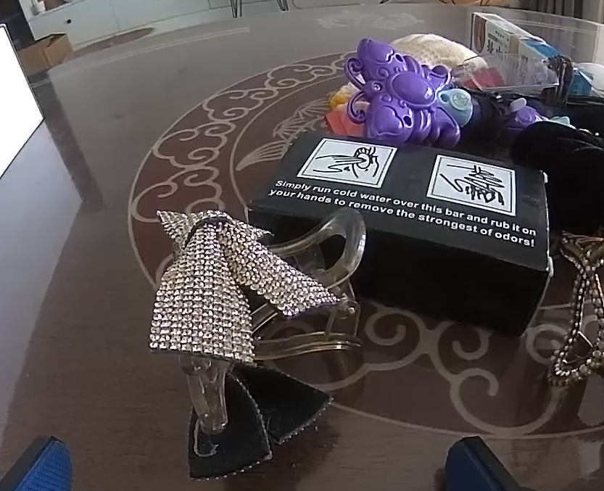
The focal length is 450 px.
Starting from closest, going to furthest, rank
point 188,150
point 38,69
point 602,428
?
point 602,428 → point 188,150 → point 38,69

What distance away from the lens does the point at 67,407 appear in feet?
0.433

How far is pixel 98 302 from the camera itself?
6.52 inches

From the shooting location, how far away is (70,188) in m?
0.233

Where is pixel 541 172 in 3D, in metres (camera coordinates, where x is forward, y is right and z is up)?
(0.174, 0.105, 0.035)

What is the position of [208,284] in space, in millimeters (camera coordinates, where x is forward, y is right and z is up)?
(104, -22, -9)

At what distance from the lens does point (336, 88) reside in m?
0.284

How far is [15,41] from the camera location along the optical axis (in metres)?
2.330

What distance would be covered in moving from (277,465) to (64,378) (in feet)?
0.283

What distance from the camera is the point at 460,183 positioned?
16.5cm

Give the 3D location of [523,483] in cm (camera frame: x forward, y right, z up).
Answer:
(10.1, 6.5, -6.4)

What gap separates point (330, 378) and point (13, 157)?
0.308 metres

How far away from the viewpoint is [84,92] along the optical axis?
0.362 metres

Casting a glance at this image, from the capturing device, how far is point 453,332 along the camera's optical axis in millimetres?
144

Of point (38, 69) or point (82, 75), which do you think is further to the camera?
point (38, 69)

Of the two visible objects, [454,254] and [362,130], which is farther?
[362,130]

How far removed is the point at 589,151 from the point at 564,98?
7.2 centimetres

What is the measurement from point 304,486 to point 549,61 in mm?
253

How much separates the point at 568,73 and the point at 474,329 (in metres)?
0.171

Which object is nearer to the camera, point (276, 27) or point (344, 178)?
point (344, 178)

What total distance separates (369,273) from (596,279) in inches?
3.13

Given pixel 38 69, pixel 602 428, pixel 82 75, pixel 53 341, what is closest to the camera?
pixel 602 428

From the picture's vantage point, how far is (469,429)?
0.384ft
